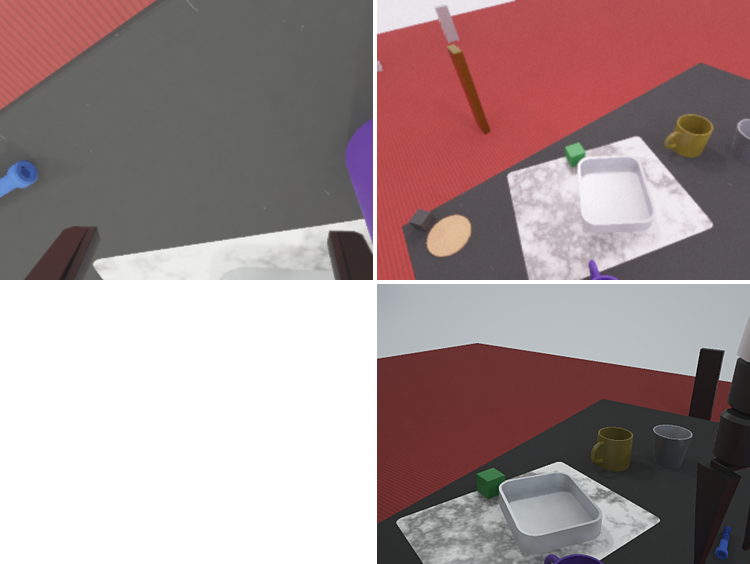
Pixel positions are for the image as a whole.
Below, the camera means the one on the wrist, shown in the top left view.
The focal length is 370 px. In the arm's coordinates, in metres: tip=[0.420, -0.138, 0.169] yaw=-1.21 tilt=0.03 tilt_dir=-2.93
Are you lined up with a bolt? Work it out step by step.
Bolt: pixel (14, 179)
Spot straight below the gripper: (233, 33)
Error right in the picture ≈ -0.156 m
Error up in the picture ≈ -0.104 m
Picture right, in the arm's axes = (cos(yaw), sin(yaw)) = (cos(-1.21), sin(-1.21)) = (0.353, -0.936)
Picture up, in the arm's axes = (-sin(yaw), cos(yaw)) = (0.936, 0.353)
Move = error right × picture right + error up × picture up = -0.156 × (0.353, -0.936) + (-0.104) × (0.936, 0.353) = (-0.152, 0.109) m
Target = tip + move = (0.420, -0.138) + (-0.152, 0.109) = (0.268, -0.029) m
Length of the move = √((-0.152)² + 0.109²) = 0.187 m
Lined up (within 0.02 m)? 0.187 ≥ 0.02, so no
